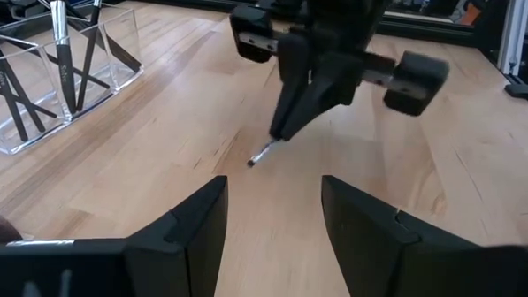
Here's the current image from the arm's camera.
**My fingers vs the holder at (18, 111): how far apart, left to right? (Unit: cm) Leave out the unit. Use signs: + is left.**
21.0

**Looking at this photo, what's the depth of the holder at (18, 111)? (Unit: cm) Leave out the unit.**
24.4

